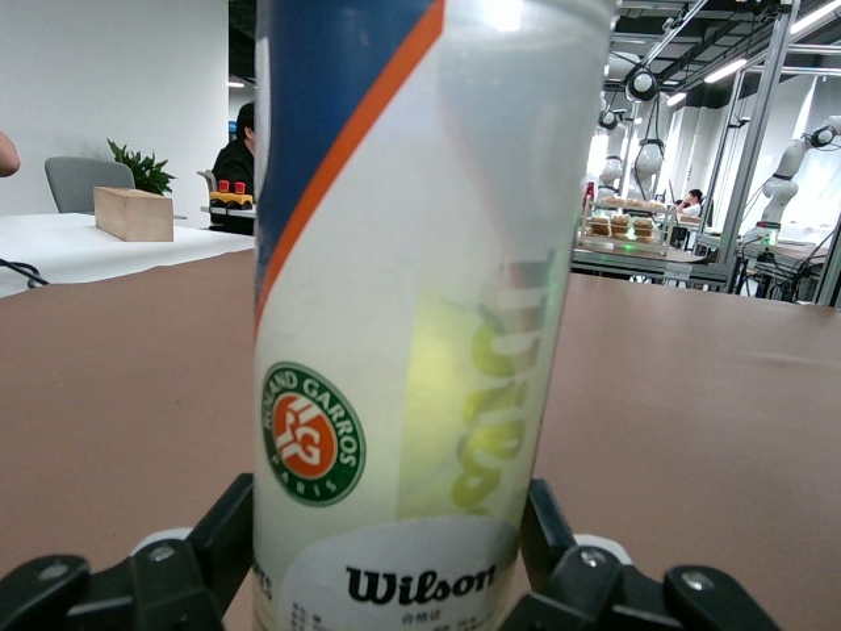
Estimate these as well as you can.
Query: In its own camera frame, must the tool tip rise or drop to point straight at the can @ (x=425, y=125)?
1) down 2) up
Result: 2)
Query: What left-right shift would put the TCP in line with the can @ (x=425, y=125)?
Result: 0.4 inches right.
